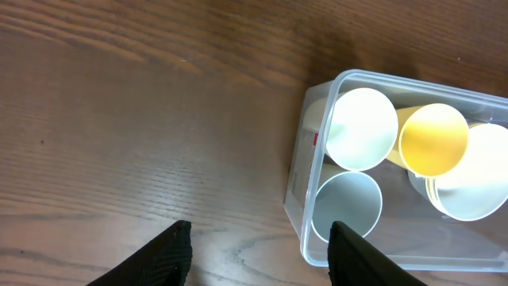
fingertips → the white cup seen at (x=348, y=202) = 22.7 centimeters
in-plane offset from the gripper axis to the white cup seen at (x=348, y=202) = right by 10.5 centimeters, then down by 11.8 centimeters
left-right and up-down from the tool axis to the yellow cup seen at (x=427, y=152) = right by 18.7 centimeters, then down by 5.9 centimeters
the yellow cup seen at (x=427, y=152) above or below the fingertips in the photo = above
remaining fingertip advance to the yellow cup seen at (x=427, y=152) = 17.7 centimeters
